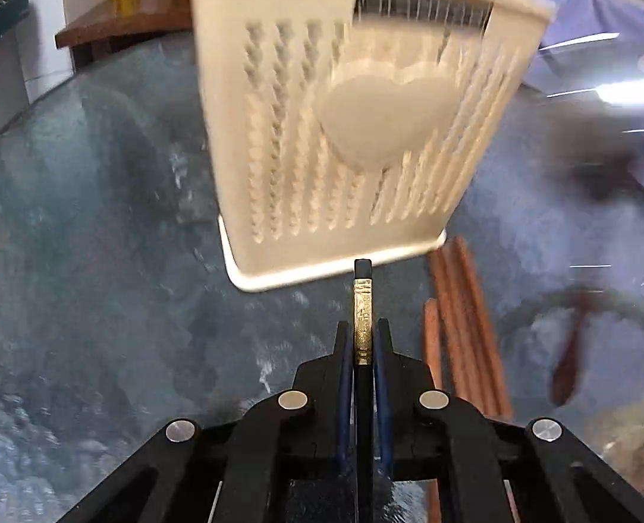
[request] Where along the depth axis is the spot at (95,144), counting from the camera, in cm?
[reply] It's about 26.6 centimetres away.
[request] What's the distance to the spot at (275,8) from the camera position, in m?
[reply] About 0.083 metres.
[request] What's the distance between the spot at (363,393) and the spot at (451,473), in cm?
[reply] It comes to 5.3 centimetres.
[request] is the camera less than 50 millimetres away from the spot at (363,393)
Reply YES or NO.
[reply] NO
